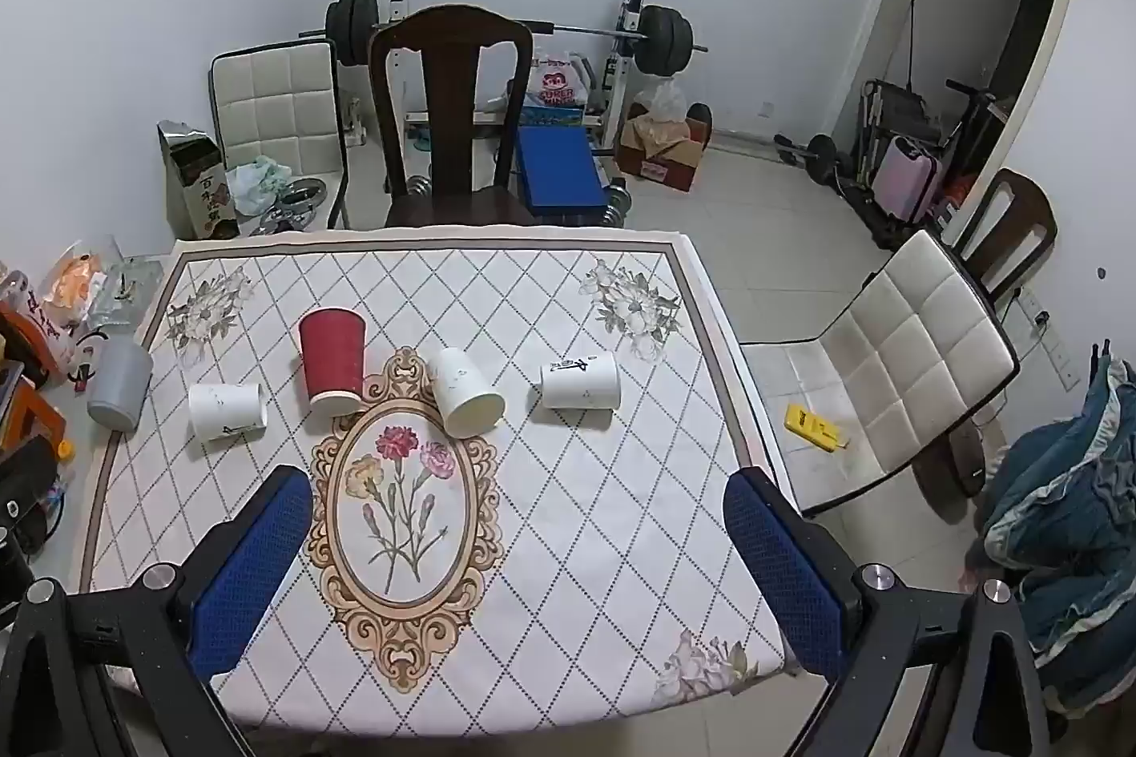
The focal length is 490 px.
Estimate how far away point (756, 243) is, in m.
2.076
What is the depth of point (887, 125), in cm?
215.8
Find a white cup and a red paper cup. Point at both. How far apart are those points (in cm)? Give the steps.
White cup: at (470, 408), depth ≈ 53.6 cm
Red paper cup: at (332, 336), depth ≈ 56.1 cm
Gap across the image ≈ 18.7 cm
Depth gap = 56.1 - 53.6 = 2.5 cm
Total distance = √(gap across the image² + depth gap²) = √(18.7² + 2.5²) = 18.9 cm
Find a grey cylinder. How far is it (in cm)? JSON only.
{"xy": [118, 386], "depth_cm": 49.1}
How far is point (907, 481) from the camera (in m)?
1.302
